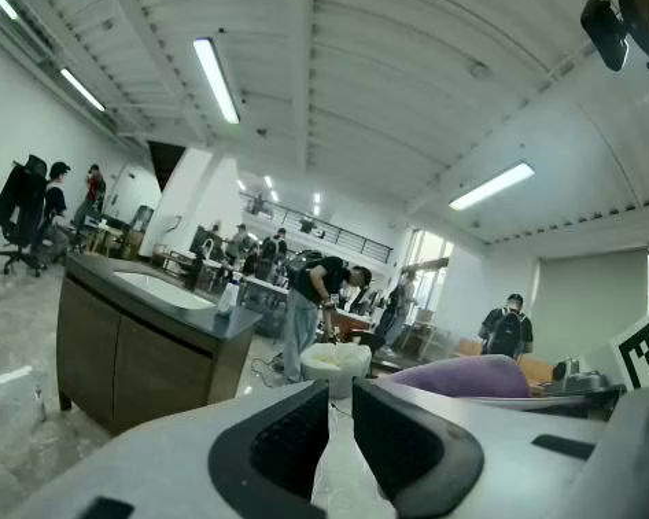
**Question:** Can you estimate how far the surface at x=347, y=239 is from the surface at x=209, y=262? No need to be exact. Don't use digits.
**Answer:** three hundred forty-four centimetres

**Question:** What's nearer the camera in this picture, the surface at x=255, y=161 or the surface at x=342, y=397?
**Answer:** the surface at x=342, y=397

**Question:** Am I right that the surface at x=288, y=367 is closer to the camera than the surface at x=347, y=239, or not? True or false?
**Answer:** true

